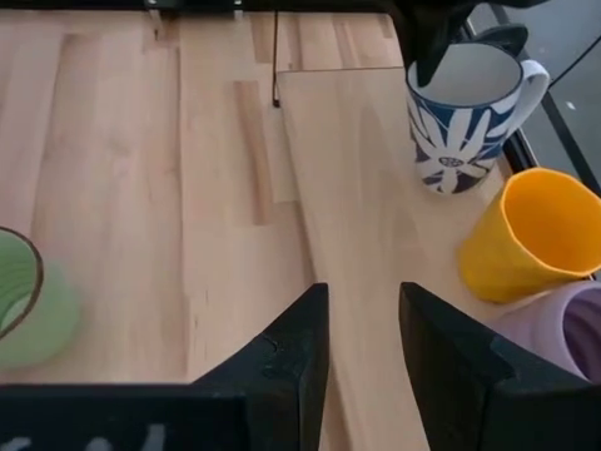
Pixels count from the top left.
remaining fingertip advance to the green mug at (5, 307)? 19.4 centimeters.
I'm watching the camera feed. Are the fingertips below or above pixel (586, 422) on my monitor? Above.
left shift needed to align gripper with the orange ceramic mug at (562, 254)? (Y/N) N.
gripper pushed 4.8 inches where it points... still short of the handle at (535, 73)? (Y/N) Y.
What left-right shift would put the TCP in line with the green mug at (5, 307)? Left by 27.9 centimeters.
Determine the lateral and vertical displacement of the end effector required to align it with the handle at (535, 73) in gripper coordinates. Right by 14.2 centimeters; up by 5.8 centimeters.
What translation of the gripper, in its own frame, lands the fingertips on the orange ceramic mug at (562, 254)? Right by 17.9 centimeters; down by 8.0 centimeters; forward by 20.6 centimeters.
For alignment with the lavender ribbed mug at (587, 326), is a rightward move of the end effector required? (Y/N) Y.
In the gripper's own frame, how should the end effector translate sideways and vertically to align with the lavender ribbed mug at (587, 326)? Right by 17.9 centimeters; down by 11.6 centimeters.
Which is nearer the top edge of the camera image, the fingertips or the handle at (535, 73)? The handle at (535, 73).
